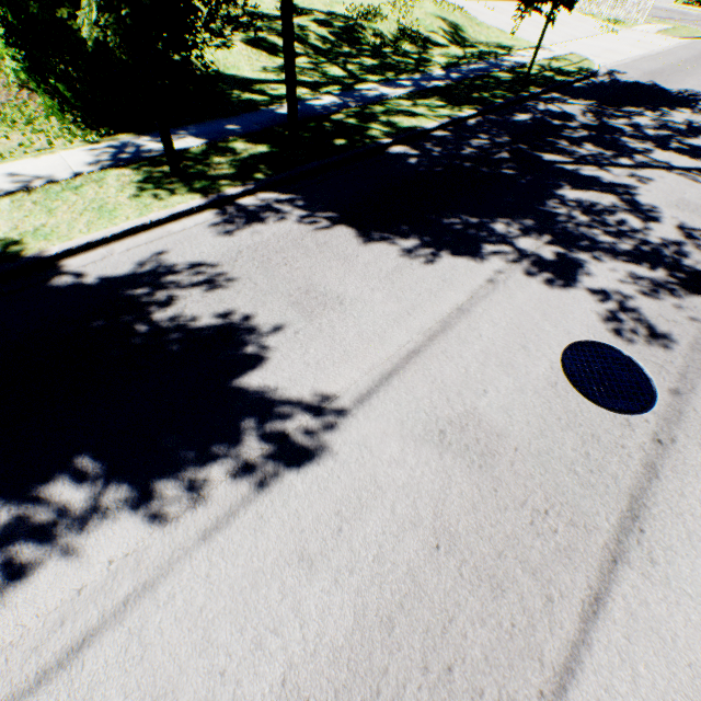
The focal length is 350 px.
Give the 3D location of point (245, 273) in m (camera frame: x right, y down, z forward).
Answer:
(-1.56, -1.15, 5.22)

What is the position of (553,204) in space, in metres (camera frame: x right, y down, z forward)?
(4.14, -2.98, 7.14)

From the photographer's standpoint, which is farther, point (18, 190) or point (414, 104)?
point (414, 104)

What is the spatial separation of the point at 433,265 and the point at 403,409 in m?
2.72

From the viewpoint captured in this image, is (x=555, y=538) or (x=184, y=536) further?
(x=555, y=538)

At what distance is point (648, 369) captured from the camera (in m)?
4.56

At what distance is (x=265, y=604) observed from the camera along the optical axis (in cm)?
279

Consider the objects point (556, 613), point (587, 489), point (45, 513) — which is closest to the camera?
point (556, 613)

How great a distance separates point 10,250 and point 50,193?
1.59 meters

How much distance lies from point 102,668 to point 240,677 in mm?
981

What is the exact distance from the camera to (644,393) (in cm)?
431

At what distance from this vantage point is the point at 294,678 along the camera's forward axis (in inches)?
99.7

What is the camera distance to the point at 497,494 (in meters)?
3.45

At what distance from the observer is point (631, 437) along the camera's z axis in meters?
3.92

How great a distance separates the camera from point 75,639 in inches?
102

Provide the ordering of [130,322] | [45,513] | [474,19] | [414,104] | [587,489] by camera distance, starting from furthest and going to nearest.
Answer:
[474,19]
[414,104]
[130,322]
[587,489]
[45,513]

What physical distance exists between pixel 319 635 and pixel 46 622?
2048mm

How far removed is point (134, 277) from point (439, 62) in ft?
47.9

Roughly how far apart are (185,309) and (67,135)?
6.38 m

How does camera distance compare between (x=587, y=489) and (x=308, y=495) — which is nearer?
(x=308, y=495)

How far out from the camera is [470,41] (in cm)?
1600

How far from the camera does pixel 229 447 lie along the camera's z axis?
3.56 metres

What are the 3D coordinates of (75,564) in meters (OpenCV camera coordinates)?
(-2.25, 1.75, 2.86)
